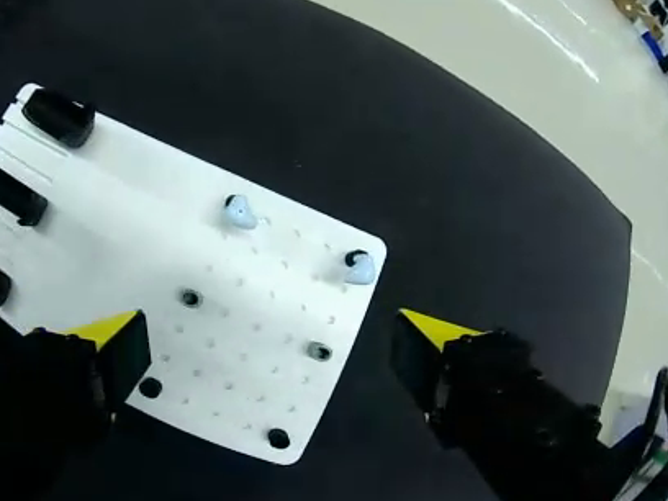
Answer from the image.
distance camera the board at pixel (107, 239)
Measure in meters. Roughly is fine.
0.17 meters.
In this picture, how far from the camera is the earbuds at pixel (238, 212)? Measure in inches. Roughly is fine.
7 inches.
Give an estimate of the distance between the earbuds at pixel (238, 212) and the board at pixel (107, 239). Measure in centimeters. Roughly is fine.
9 centimeters.
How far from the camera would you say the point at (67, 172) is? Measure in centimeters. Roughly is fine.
17 centimeters.
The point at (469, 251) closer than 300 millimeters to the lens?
Yes.
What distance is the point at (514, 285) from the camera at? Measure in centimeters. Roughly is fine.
26 centimeters.
